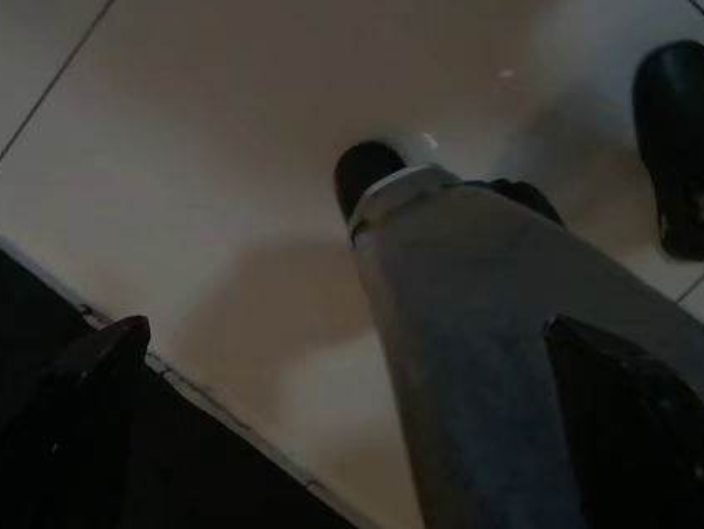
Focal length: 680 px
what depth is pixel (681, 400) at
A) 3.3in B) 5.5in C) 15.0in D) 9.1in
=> A
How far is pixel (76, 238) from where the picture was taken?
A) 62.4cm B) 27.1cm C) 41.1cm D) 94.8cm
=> A
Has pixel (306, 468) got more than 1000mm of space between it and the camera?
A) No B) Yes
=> A
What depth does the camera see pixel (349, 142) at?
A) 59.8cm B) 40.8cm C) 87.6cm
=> A
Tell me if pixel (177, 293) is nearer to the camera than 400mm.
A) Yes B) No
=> B
